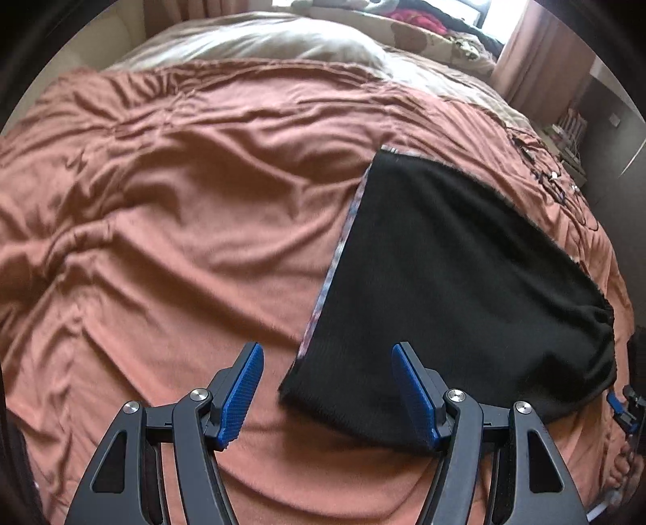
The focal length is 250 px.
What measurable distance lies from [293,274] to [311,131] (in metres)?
0.188

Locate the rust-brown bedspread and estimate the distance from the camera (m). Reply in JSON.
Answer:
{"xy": [182, 226], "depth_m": 0.216}

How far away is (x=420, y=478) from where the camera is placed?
0.141m

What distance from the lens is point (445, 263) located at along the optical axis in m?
0.221

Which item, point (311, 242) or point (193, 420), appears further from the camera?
point (311, 242)

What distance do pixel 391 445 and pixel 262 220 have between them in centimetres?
22.3

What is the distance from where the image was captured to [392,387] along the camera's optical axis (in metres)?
0.166

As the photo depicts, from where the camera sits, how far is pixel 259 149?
23.9 cm

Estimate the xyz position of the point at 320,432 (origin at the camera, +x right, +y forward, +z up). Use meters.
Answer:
(-0.003, 0.156, -0.111)

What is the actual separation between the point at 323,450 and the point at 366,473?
40 millimetres

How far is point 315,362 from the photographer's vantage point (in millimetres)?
170

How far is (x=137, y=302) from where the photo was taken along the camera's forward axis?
0.178 metres

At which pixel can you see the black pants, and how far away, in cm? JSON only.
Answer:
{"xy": [452, 283], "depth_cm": 21.4}

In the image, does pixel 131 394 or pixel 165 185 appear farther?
pixel 165 185

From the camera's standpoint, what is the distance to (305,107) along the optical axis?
31.0 cm

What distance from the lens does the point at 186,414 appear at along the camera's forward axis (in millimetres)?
69

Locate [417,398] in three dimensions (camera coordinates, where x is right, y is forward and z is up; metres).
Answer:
(0.034, 0.079, -0.044)

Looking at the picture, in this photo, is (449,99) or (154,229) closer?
(154,229)

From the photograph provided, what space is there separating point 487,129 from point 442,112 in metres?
0.124

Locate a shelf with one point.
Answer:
(569, 133)
